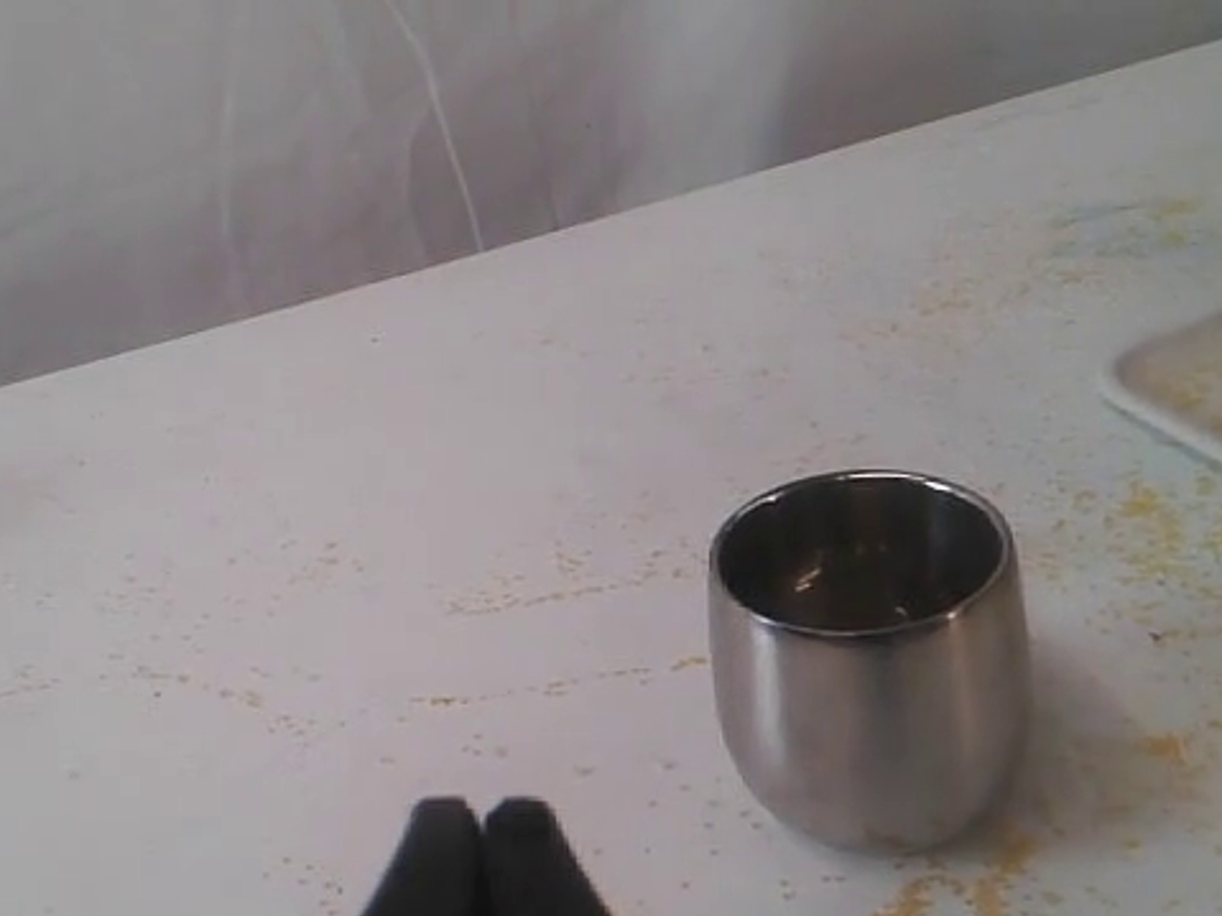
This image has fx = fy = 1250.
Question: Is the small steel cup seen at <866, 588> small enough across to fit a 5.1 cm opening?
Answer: nope

